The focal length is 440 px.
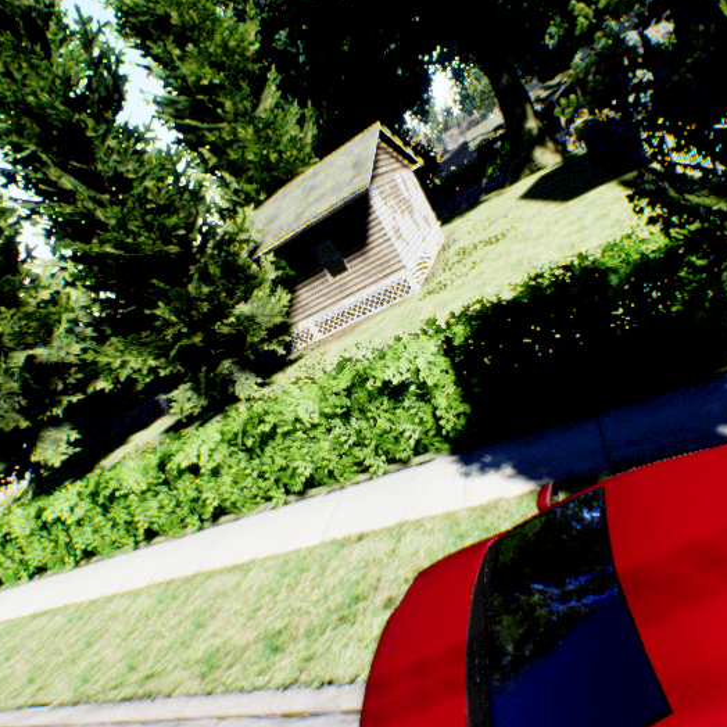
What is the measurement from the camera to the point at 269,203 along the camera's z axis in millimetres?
21850

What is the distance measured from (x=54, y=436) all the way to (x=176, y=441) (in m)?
15.0

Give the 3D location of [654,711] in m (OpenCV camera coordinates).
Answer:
(1.15, 1.37, 1.76)

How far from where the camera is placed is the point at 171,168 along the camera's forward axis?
16025 millimetres

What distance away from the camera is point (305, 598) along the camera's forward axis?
561 cm

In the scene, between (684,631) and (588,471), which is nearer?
(684,631)

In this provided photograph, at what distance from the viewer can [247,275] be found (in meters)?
17.2

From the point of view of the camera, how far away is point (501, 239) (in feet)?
58.4

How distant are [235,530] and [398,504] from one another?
11.8 feet

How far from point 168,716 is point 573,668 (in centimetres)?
519

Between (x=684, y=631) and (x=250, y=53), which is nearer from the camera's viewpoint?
(x=684, y=631)

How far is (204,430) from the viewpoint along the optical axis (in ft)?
27.5

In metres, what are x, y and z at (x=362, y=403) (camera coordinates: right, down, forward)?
(0.00, 0.59, 6.81)

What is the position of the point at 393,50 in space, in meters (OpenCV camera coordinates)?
(1.61, -16.77, 23.20)

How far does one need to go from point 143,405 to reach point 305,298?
12054 mm

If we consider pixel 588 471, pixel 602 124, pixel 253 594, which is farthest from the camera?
pixel 253 594

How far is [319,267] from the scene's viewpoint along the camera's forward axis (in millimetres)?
18219

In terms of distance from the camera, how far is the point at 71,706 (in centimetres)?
633

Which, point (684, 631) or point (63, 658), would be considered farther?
point (63, 658)

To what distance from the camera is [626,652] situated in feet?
6.46

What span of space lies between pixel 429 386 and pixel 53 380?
19.5m

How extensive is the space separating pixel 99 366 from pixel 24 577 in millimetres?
10421

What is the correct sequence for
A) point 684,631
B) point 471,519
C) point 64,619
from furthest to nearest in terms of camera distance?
point 64,619
point 471,519
point 684,631
